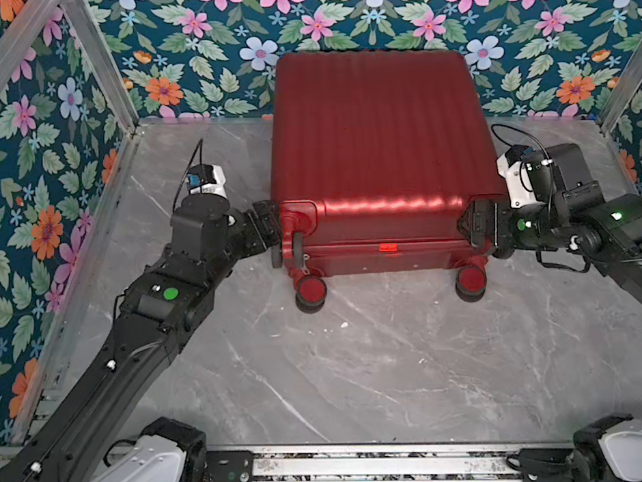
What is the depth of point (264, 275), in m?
0.973
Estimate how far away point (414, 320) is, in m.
0.911
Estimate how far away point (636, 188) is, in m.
1.150
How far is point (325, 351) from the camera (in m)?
0.880
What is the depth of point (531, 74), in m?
1.165
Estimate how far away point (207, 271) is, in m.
0.605
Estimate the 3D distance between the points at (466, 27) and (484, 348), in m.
0.647
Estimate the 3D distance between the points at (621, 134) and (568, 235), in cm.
81.2
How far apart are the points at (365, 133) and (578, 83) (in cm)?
51.8
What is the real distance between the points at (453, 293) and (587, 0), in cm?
64.6
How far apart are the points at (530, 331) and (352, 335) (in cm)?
31.8
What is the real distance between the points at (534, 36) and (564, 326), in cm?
59.9
